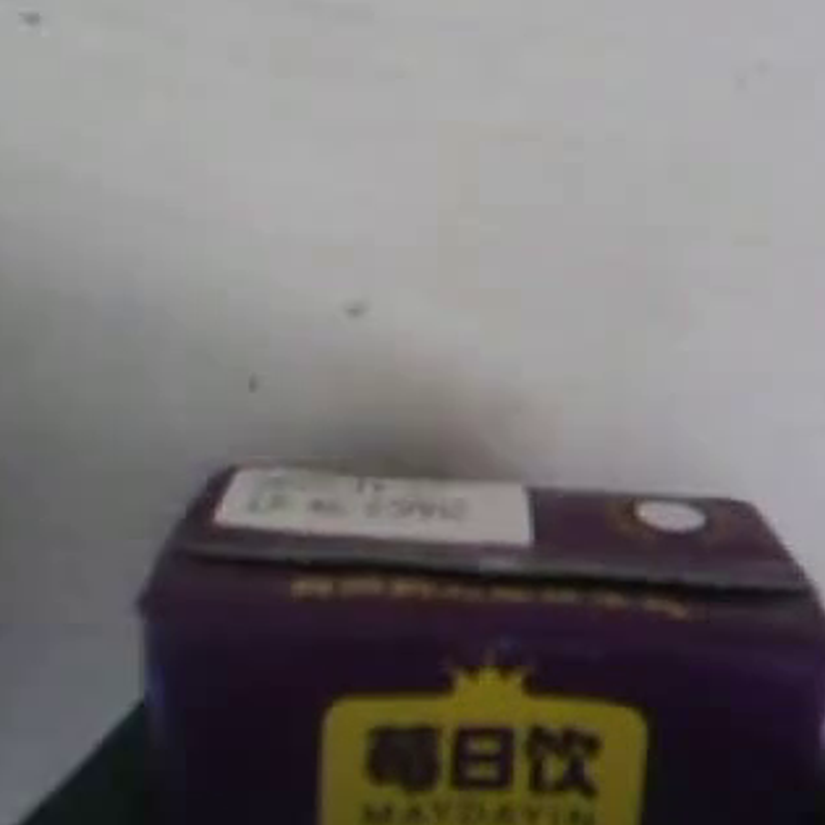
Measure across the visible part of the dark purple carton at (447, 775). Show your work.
Physical size ≈ 4.4 cm
Endpoints: (155, 775), (815, 775)
Size in the image = 815 − 155 = 660 px
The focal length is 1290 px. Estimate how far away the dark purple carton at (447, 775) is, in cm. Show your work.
Distance from the camera = focal length × physical size / size in the image = 1290 × 4.4 / 660 = 8.6 cm
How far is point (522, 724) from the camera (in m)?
0.086
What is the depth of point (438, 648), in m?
0.084
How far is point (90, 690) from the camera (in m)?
0.134
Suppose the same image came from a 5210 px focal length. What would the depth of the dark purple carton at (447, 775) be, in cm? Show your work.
Distance from the camera = focal length × physical size / size in the image = 5210 × 4.4 / 660 = 34.7 cm
